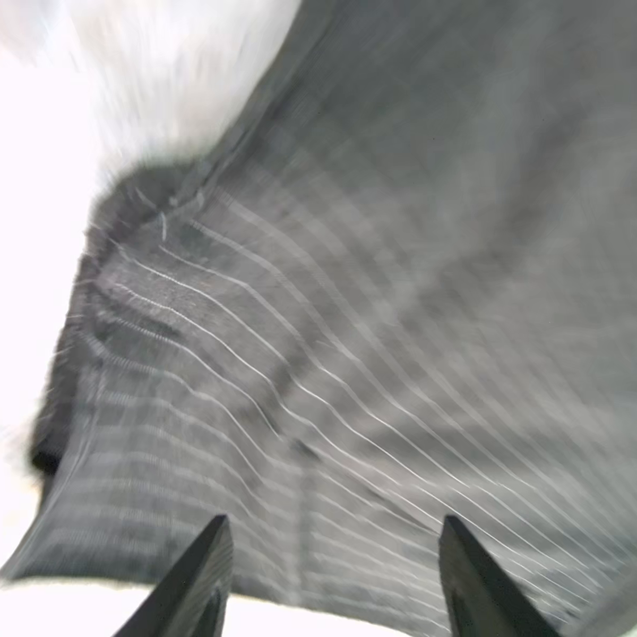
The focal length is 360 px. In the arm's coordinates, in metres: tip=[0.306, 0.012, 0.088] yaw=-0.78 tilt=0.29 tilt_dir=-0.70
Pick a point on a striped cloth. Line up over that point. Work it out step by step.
Striped cloth: at (482, 293)
Spot straight below the gripper: (282, 367)
Gap right in the picture ~ 0.103 m
Gap up in the picture ~ 0.023 m
Picture right, in the arm's axes = (cos(yaw), sin(yaw)) = (cos(-0.78), sin(-0.78)) = (0.711, -0.703)
Picture up, in the arm's axes = (-sin(yaw), cos(yaw)) = (0.703, 0.711)
Move = gap right * picture right + gap up * picture up = 0.103 * (0.711, -0.703) + 0.023 * (0.703, 0.711) = (0.089, -0.056) m
New position = tip + move = (0.306, 0.012) + (0.089, -0.056) = (0.395, -0.044) m
Length of the move = sqrt(0.089**2 + (-0.056)**2) = 0.105 m
Lined up before moving (within 0.02 m)? 0.105 >= 0.02, so no
